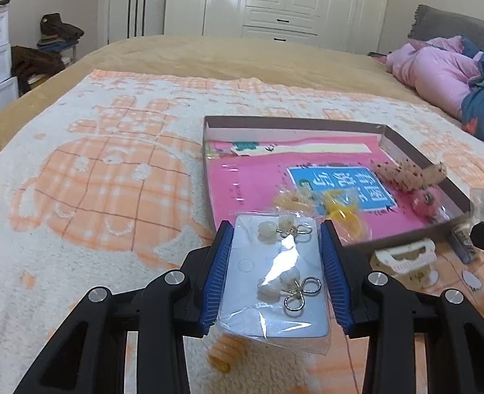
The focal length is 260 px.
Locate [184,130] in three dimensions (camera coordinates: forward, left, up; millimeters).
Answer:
(373, 86, 96)

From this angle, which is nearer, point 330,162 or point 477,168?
point 330,162

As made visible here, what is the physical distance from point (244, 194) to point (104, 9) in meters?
3.387

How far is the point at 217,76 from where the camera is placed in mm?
613

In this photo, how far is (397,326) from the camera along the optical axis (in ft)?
0.172

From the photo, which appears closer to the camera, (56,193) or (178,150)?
(56,193)

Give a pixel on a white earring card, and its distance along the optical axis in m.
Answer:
[271,278], 0.099 m

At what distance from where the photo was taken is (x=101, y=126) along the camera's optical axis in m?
0.357

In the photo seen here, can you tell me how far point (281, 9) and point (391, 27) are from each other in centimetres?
122.5

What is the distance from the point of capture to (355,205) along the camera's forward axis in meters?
0.255

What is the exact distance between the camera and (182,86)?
1.736ft

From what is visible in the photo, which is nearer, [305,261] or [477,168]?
[305,261]

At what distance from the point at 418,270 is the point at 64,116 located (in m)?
0.537

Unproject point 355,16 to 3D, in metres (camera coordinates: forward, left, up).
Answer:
(2.133, -1.176, 1.912)

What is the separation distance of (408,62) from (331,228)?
1166 millimetres

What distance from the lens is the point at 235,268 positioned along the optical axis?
10.6cm

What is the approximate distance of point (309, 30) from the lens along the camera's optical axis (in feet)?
7.392

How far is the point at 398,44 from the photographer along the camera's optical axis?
6.593 ft

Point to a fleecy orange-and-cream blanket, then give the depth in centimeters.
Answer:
(113,166), 28.7 centimeters
